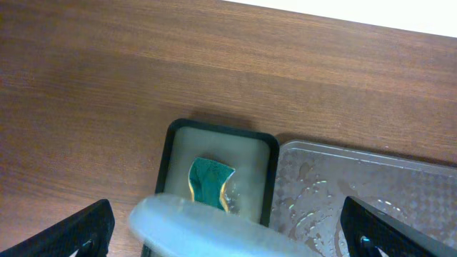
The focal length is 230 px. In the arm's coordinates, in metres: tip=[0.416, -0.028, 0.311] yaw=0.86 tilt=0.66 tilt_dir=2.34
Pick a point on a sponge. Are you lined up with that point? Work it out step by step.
Sponge: at (210, 173)
Where the gripper would land if lowered vertically: (215, 184)
Error right in the image ≈ -0.009 m
Error up in the image ≈ 0.016 m
Image right, in the arm's axes = (cos(yaw), sin(yaw)) = (cos(0.86), sin(0.86)) = (0.652, 0.758)
Image up, in the arm's axes = (-sin(yaw), cos(yaw)) = (-0.758, 0.652)
Move = error right × image right + error up × image up = -0.009 × (0.652, 0.758) + 0.016 × (-0.758, 0.652) = (-0.018, 0.004) m
New position = tip + move = (0.416, -0.028) + (-0.018, 0.004) = (0.398, -0.024) m
Distance to move = √((-0.018)² + 0.004²) = 0.018 m
Lined up (within 0.02 m)? 0.018 < 0.02, so yes
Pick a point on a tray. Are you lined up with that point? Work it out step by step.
Tray: at (325, 173)
Where the gripper would land if lowered vertically: (215, 184)
Error right in the image ≈ 0.204 m
Error up in the image ≈ 0.020 m
Image right, in the arm's axes = (cos(yaw), sin(yaw)) = (cos(0.86), sin(0.86)) = (0.652, 0.758)
Image up, in the arm's axes = (-sin(yaw), cos(yaw)) = (-0.758, 0.652)
Move = error right × image right + error up × image up = 0.204 × (0.652, 0.758) + 0.020 × (-0.758, 0.652) = (0.118, 0.168) m
New position = tip + move = (0.416, -0.028) + (0.118, 0.168) = (0.534, 0.140) m
Distance to move = √(0.118² + 0.168²) = 0.205 m
Lined up (within 0.02 m)? 0.205 ≥ 0.02, so no
